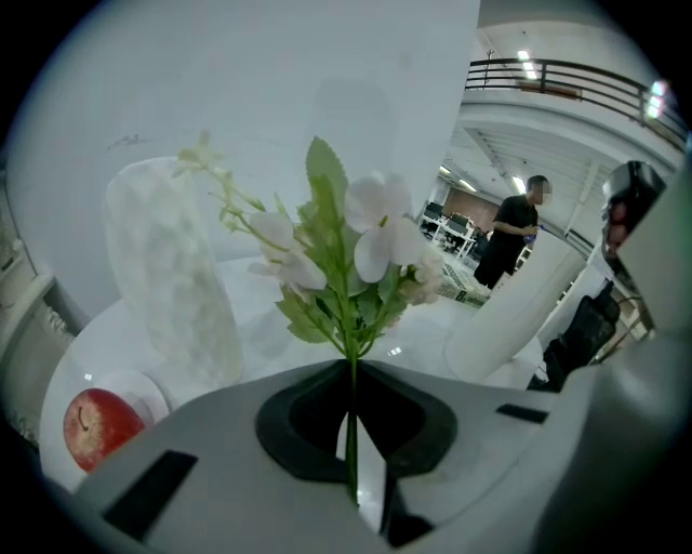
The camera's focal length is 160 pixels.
Q1. what depth is the white flowers near <351, 254> at
Use inches. Format: JSON
A1. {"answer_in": 3.6}

Q2. In this picture, how far from the camera is the spot at pixel <410, 258>, in inches? Format: JSON
A2. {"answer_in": 3.6}

Q3. quick check: the spot at pixel <249, 249> or the spot at pixel <487, 314> closer to cam? Format: JSON
A3. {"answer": "spot at pixel <487, 314>"}

Q4. Along the viewing direction, how far away is the spot at pixel <222, 361>, in inches? Format: JSON
A4. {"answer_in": 4.7}

Q5. Q: distance between the white flowers near <351, 254> and the spot at pixel <467, 374>, in inches? Format: JSON
A5. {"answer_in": 11.2}

